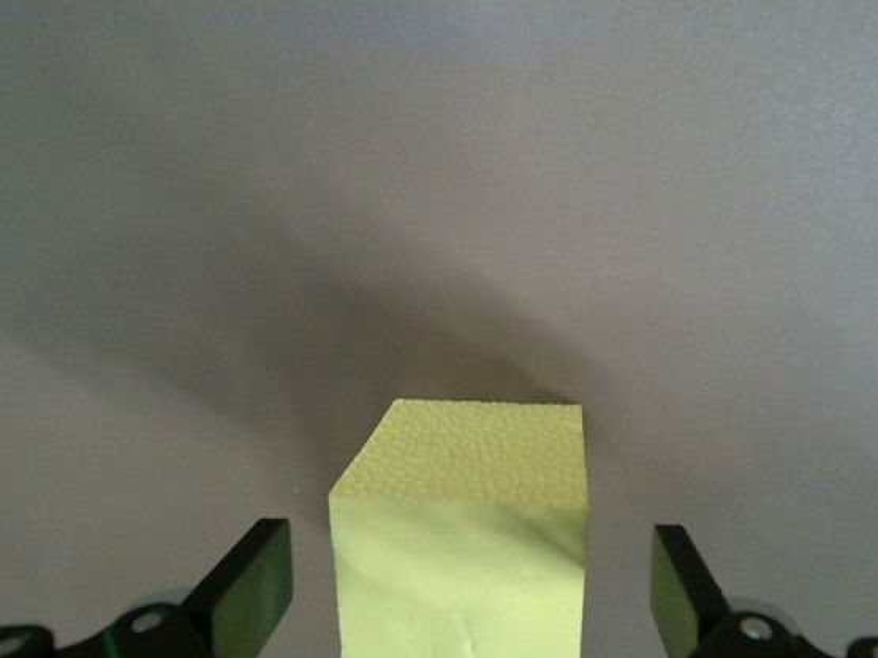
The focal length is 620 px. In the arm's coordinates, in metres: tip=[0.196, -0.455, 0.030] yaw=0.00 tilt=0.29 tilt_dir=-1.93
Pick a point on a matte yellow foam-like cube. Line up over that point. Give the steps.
Matte yellow foam-like cube: pixel (459, 510)
Spot straight below the gripper: (472, 554)
Offset right in the picture ~ 0.002 m
Offset up in the picture ~ 0.029 m
Picture right, in the arm's axes = (cos(yaw), sin(yaw)) = (cos(0.00), sin(0.00)) = (1.000, 0.000)
Picture up, in the arm's axes = (-sin(yaw), cos(yaw)) = (0.000, 1.000)
Move = offset right * picture right + offset up * picture up = 0.002 * (1.000, 0.000) + 0.029 * (0.000, 1.000) = (0.002, 0.029) m
Goal = tip + move = (0.196, -0.455) + (0.002, 0.029) = (0.198, -0.426) m
Distance to move = sqrt(0.002**2 + 0.029**2) = 0.029 m
Lined up to begin with (within 0.02 m)? 0.029 >= 0.02, so no
